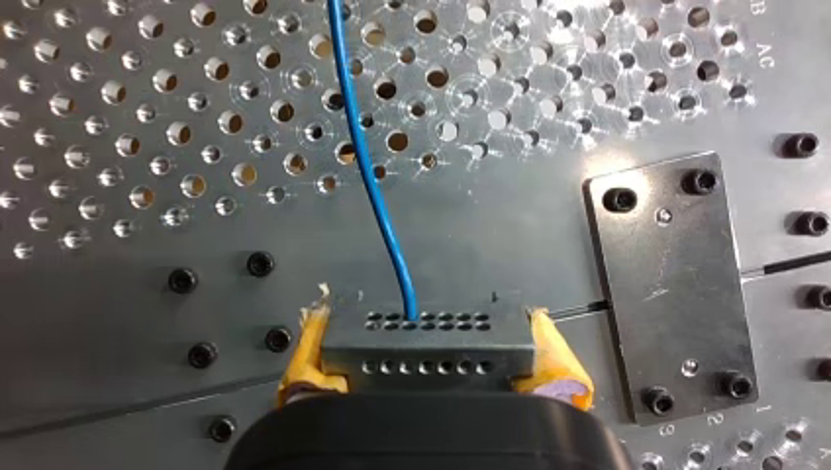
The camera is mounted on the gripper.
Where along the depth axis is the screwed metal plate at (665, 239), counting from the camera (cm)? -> 22.6
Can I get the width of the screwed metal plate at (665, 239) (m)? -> 0.050
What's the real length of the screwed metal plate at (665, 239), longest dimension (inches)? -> 3.9
